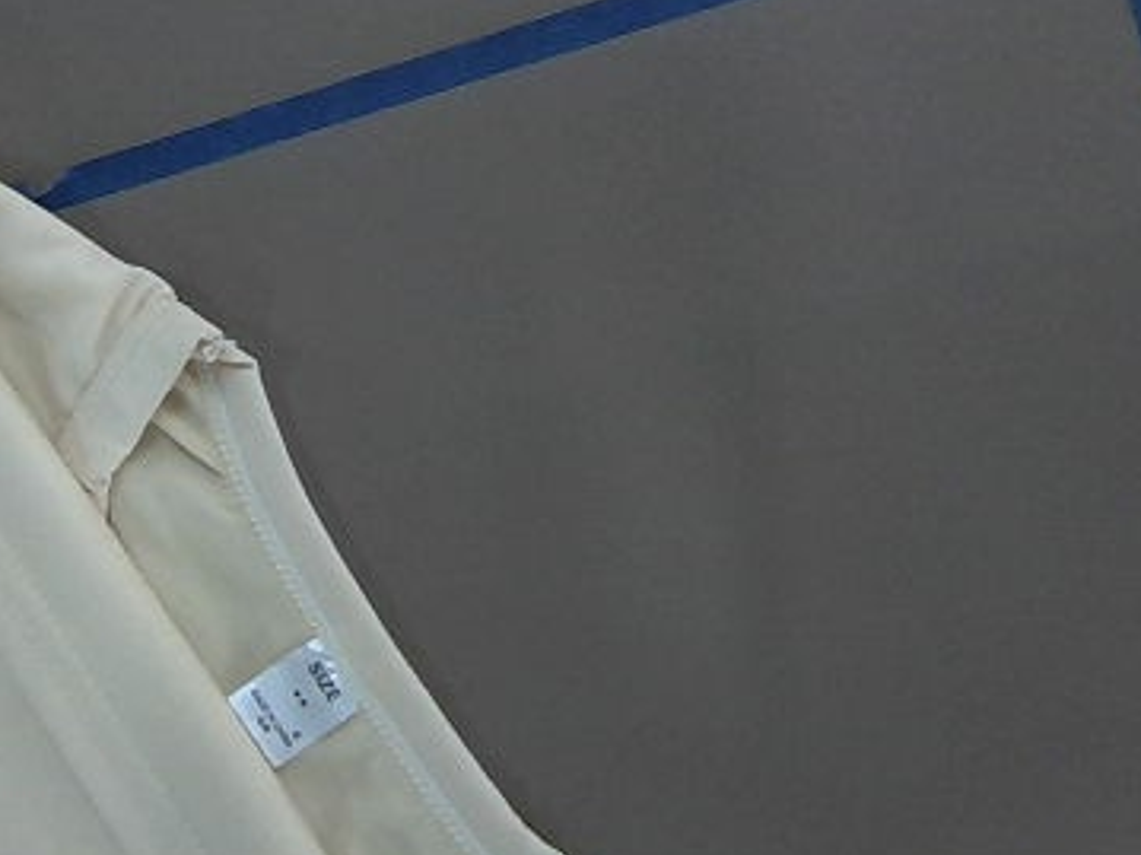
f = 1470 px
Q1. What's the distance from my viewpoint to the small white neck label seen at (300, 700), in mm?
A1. approx. 352 mm

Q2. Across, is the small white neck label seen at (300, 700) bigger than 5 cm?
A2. no

